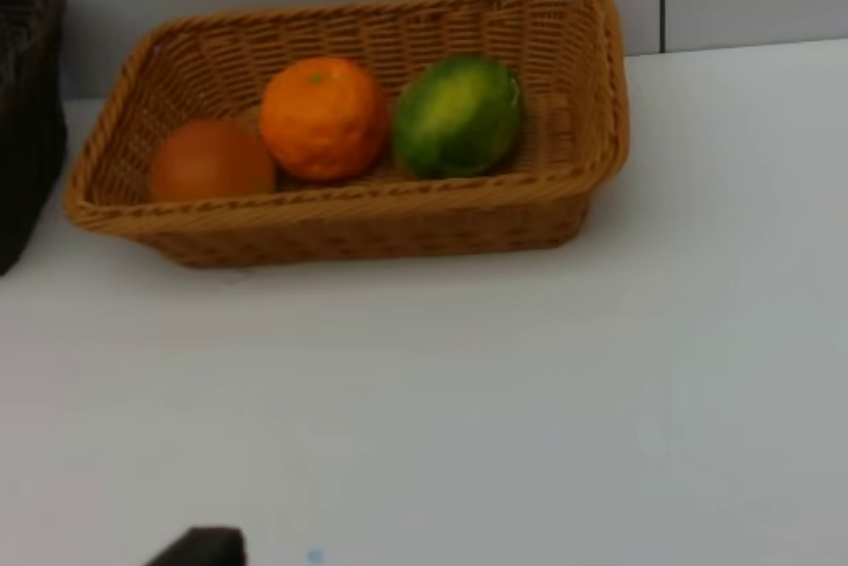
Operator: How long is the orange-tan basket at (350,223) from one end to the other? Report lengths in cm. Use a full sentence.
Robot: The estimated length of the orange-tan basket at (350,223) is 28.8 cm.
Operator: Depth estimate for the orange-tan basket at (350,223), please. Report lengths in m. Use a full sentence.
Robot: Along the camera's viewing axis, the orange-tan basket at (350,223) is 0.511 m out.
